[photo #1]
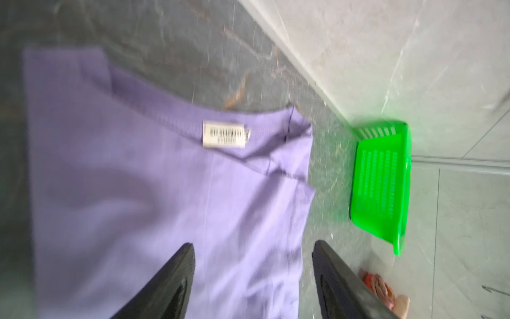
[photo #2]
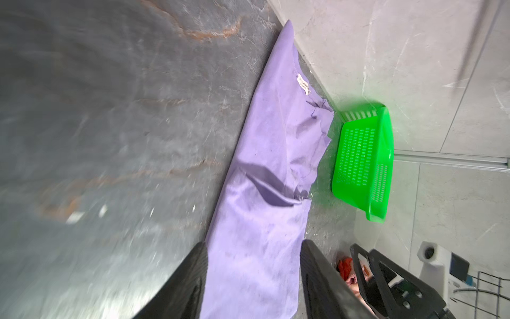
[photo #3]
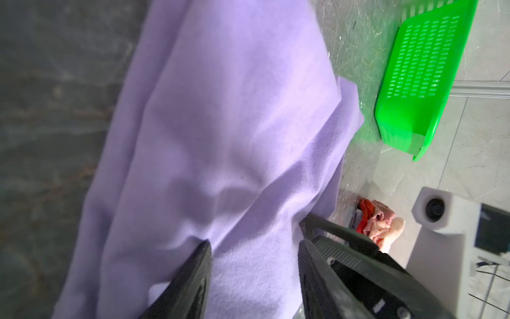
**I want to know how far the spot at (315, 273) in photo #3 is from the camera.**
2.8 inches or so.

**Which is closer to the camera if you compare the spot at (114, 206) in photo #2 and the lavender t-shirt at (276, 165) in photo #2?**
The spot at (114, 206) in photo #2 is closer.

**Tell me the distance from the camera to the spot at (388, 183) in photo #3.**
It's about 26.3 inches away.

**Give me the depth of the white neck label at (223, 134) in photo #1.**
Somewhere near 5.6 inches.

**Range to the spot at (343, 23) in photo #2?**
Its depth is about 11.0 inches.

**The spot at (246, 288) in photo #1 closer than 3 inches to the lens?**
no

